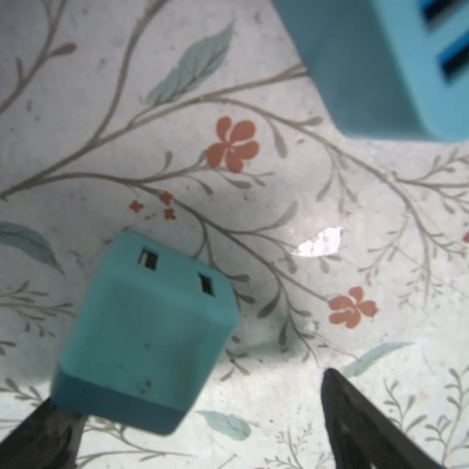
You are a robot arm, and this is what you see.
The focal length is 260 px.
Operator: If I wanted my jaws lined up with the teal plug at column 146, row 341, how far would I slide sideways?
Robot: 14mm left, roughly.
